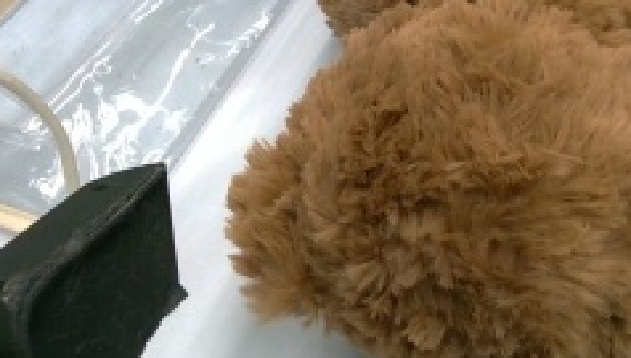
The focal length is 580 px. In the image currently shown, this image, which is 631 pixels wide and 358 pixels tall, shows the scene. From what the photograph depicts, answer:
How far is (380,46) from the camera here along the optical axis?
166mm

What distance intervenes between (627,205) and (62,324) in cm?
11.6

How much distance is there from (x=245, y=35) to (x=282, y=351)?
19.3 centimetres

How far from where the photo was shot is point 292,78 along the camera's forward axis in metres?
0.323

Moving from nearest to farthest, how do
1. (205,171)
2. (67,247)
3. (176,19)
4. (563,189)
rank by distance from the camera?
1. (67,247)
2. (563,189)
3. (205,171)
4. (176,19)

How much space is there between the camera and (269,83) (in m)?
0.326

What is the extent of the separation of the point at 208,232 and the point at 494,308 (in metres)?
0.180

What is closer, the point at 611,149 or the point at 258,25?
the point at 611,149

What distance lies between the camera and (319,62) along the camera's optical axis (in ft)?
1.065

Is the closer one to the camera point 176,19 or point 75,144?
point 75,144

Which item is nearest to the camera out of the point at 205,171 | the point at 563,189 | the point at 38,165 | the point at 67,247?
the point at 67,247

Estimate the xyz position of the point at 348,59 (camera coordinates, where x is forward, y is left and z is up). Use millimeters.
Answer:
(176, -11, 37)

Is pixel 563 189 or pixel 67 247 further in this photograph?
pixel 563 189

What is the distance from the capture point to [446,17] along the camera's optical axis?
0.151m

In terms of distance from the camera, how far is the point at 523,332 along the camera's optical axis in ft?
0.425

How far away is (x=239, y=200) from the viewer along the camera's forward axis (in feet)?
0.618

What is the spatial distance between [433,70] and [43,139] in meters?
0.273

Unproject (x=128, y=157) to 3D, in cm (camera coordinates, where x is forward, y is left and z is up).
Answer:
(32.1, 9.8, 1.2)

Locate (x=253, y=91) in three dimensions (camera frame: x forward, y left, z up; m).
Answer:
(0.325, 0.034, 0.049)

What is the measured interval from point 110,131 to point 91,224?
275 mm

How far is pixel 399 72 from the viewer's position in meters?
0.150

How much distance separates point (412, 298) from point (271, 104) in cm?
19.5

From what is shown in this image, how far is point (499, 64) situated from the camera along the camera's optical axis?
136mm
